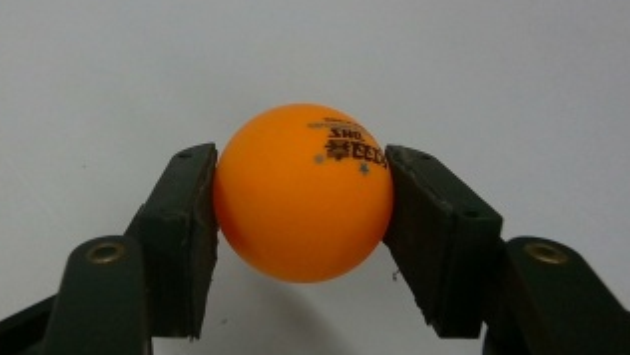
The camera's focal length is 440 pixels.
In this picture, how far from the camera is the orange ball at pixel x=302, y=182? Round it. approximately 8 centimeters
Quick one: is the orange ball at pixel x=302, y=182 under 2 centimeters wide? no
